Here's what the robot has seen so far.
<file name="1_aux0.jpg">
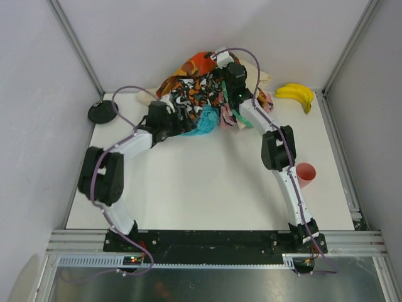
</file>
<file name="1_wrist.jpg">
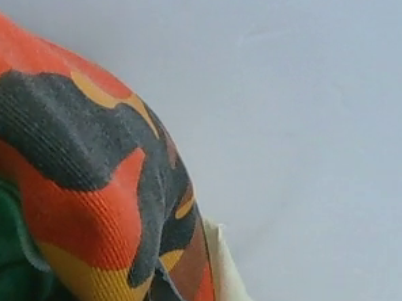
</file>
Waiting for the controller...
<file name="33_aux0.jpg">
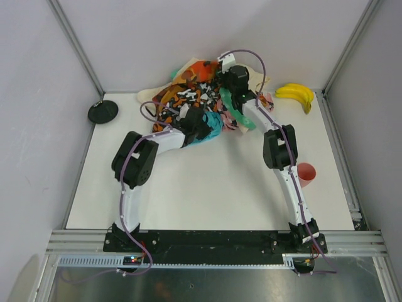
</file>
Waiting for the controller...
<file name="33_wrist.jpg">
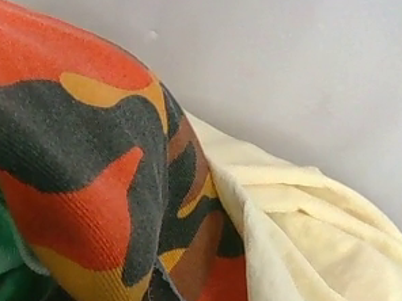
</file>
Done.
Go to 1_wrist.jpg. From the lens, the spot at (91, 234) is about 0.091 m away.
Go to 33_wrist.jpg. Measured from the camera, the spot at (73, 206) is 0.092 m away.
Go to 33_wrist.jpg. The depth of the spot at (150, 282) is 0.111 m.
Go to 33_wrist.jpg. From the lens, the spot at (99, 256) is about 0.096 m away.
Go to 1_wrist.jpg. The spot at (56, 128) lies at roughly 0.091 m from the camera.
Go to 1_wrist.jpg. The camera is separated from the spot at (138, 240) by 0.099 m.
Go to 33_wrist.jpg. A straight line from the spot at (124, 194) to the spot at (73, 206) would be 0.014 m long.
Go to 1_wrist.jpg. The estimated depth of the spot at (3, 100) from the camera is 0.087 m.
